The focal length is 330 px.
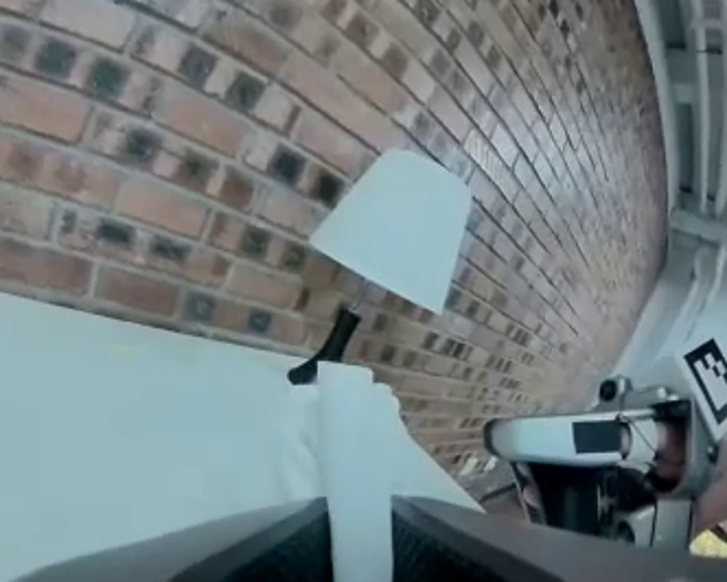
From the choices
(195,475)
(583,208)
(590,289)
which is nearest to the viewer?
(195,475)

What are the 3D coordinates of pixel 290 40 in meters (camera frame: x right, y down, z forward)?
(-0.097, -0.353, 0.409)

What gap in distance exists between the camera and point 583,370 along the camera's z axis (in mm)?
1908

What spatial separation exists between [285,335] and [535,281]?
84.9 cm

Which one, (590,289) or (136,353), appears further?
(590,289)

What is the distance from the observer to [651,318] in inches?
100.03

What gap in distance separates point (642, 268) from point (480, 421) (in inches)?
73.83

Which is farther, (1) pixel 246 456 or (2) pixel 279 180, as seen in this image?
(2) pixel 279 180

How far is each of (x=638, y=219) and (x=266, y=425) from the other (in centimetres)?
212.7

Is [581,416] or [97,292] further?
[97,292]

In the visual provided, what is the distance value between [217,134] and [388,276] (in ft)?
0.96

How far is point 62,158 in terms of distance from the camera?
0.994ft

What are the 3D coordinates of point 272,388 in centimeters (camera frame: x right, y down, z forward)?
(-12.7, 13.5, 43.7)

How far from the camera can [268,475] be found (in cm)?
27.1

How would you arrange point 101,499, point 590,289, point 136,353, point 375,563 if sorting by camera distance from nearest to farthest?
point 375,563 < point 101,499 < point 136,353 < point 590,289

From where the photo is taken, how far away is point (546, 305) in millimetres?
1157

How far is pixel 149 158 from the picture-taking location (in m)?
0.37

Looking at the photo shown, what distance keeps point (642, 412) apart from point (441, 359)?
0.72 metres

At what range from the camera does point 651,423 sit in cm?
16.0

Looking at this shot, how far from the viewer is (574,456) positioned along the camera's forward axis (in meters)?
0.16

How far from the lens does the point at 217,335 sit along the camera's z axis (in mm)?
497

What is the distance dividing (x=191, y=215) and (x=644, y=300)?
344.3 centimetres

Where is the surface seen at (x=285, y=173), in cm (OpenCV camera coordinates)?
(-11.3, -17.5, 47.7)
